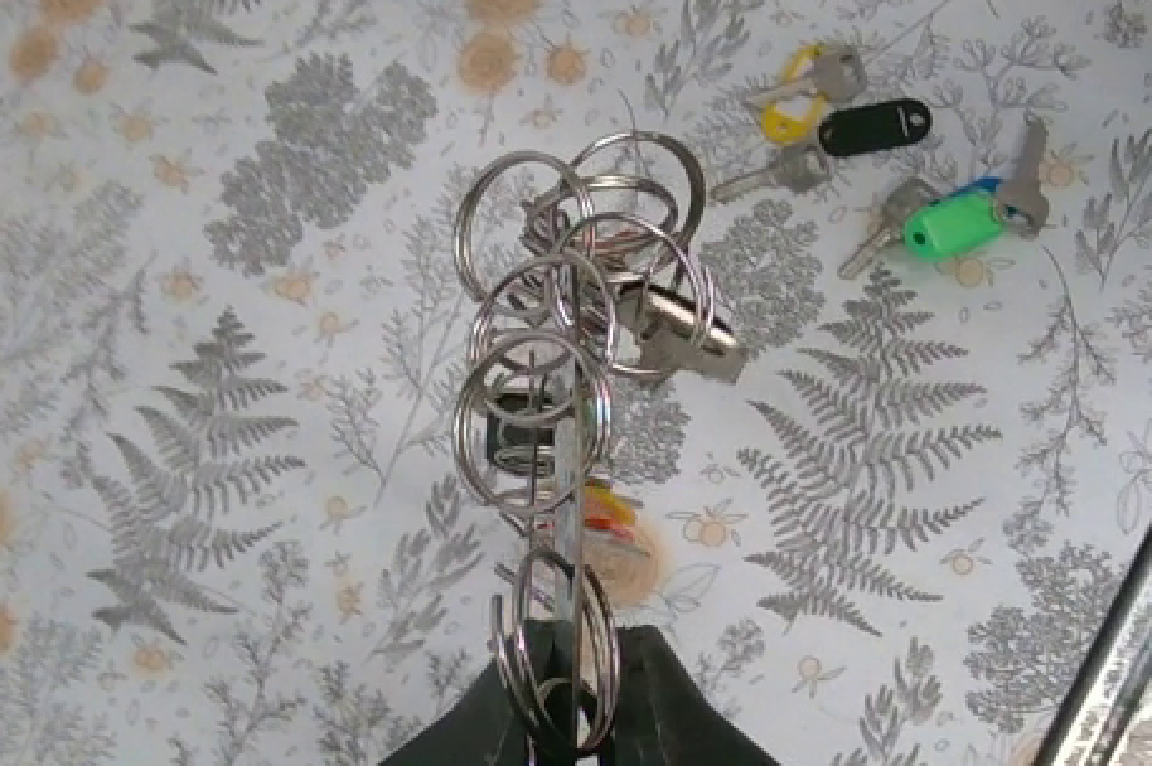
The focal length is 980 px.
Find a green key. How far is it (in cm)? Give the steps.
Pixel: (956, 225)
Edges: (905, 245), (995, 210)
Span in pixels = sqrt((995 - 905)**2 + (245 - 210)**2) = 97 px
Real span ~ 4.1 cm
Distance from the camera = focal length * real span / span in pixels = 980 * 4.1 / 97 = 41.4 cm
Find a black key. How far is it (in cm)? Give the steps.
Pixel: (888, 124)
Edges: (817, 138), (929, 118)
Span in pixels = sqrt((929 - 817)**2 + (138 - 118)**2) = 114 px
Real span ~ 4.9 cm
Distance from the camera = focal length * real span / span in pixels = 980 * 4.9 / 114 = 42.1 cm
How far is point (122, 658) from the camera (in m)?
0.437
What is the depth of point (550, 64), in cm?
46.1
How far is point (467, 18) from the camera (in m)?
0.473
